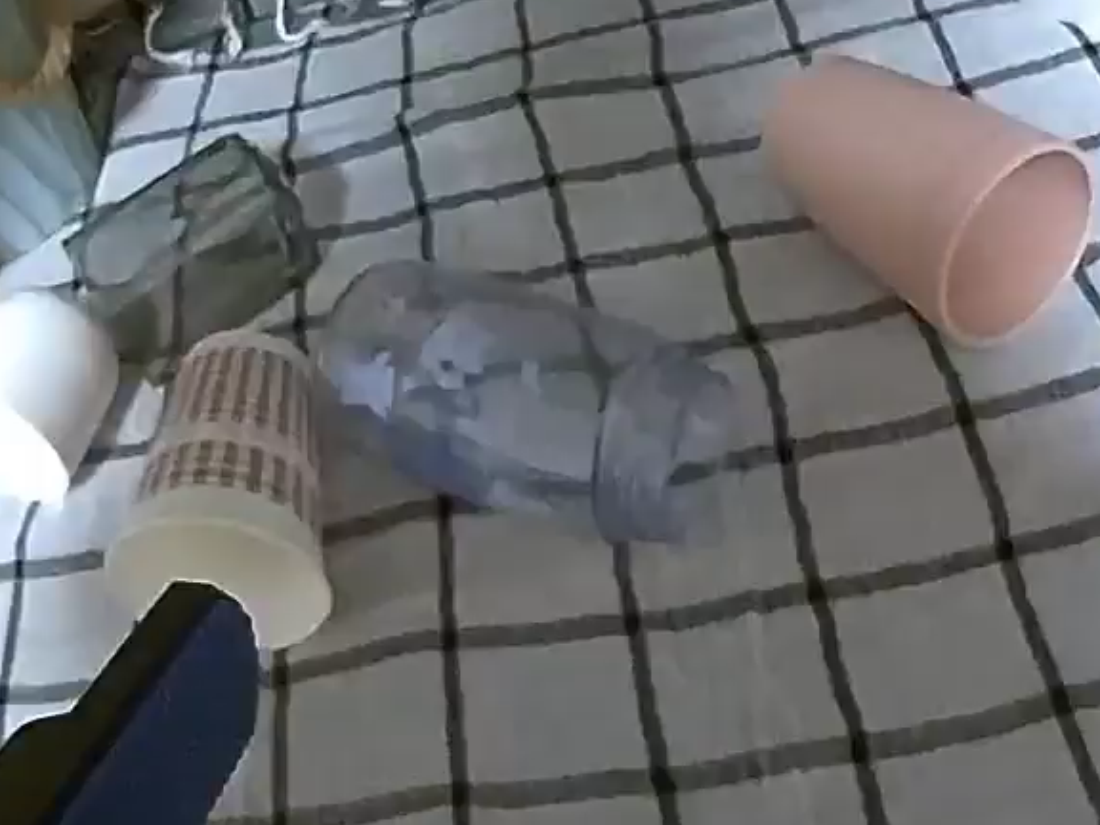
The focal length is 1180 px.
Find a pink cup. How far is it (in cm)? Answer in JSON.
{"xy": [938, 191], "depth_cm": 36.5}
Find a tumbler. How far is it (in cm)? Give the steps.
Location: (528, 401)
Edge pixels: (477, 508), (553, 294)
Size in pixels = sqrt((553 - 477)**2 + (508 - 294)**2) = 227 px
Actual size ~ 7.0 cm
Depth = focal length * actual size / size in pixels = 1180 * 7.0 / 227 = 36.4 cm
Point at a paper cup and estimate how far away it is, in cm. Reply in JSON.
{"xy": [232, 478], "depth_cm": 33.7}
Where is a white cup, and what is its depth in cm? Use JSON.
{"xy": [21, 392], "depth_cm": 38.9}
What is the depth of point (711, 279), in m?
0.446
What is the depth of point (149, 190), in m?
0.551
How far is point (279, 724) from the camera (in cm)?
34.2
